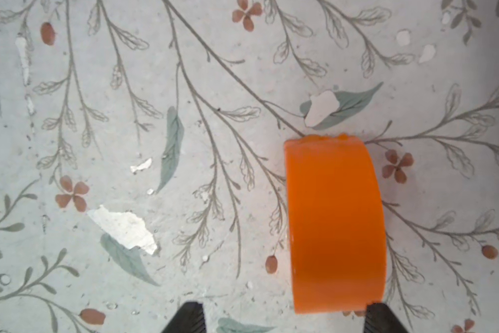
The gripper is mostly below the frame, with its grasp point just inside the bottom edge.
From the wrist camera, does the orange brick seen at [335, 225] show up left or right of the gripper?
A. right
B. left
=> A.
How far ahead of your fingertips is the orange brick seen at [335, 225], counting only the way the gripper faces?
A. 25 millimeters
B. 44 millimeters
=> A.
